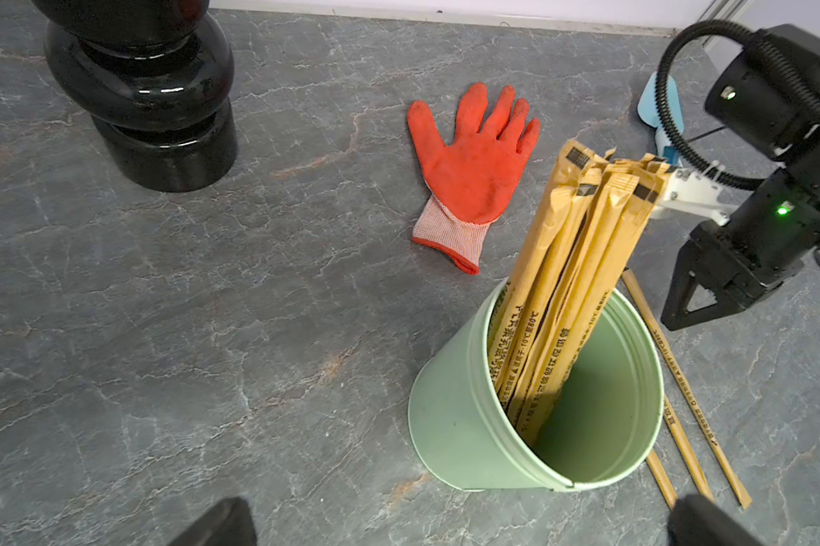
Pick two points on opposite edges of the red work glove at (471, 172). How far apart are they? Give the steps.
Real size ≈ 10.9 cm
Opposite edges: (413, 146), (514, 191)
Size in the image = √((514 − 413)² + (191 − 146)²) = 111 px
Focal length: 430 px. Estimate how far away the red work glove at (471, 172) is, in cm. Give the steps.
Depth = focal length × real size ÷ size in the image = 430 × 10.9 ÷ 111 = 42.2 cm
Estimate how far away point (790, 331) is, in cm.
50.9
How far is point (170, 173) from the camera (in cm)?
32.6
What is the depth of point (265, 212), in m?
0.364
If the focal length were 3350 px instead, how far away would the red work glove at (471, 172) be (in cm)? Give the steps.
Depth = focal length × real size ÷ size in the image = 3350 × 10.9 ÷ 111 = 329.0 cm
